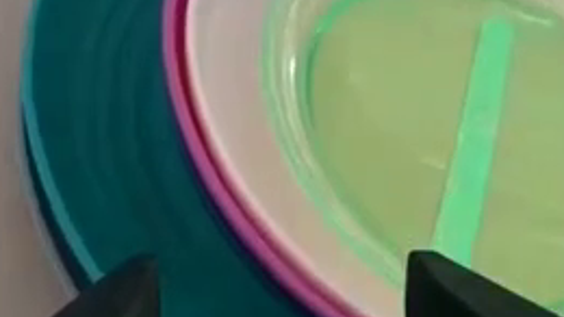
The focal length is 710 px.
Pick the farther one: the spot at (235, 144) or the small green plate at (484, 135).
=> the small green plate at (484, 135)
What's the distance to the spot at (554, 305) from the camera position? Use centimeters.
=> ~19 cm
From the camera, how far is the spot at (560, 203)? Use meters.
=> ~0.21 m
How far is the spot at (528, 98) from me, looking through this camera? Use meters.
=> ~0.23 m
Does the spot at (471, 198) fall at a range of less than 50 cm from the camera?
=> yes
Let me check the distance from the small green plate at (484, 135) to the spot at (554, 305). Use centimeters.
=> ~6 cm
